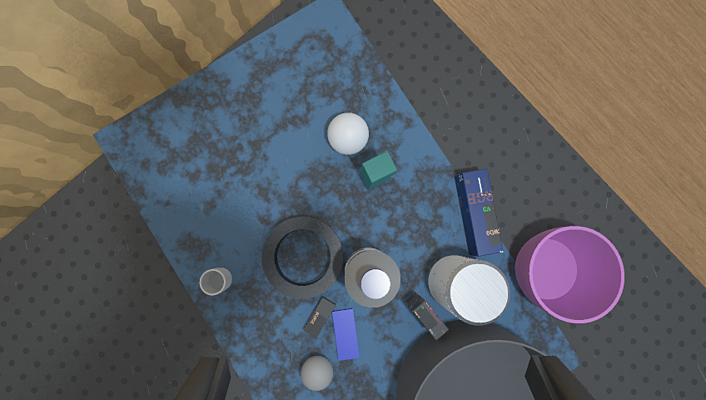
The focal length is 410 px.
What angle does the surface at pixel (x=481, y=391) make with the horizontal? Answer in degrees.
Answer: 0
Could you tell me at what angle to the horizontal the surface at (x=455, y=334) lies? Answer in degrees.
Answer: 90
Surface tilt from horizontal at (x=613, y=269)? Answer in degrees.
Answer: 88
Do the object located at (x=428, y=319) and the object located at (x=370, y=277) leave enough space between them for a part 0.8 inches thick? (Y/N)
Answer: Y.
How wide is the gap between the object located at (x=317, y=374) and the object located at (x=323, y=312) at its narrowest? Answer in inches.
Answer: 0.9
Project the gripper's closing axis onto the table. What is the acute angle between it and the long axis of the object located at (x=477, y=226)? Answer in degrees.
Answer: 80
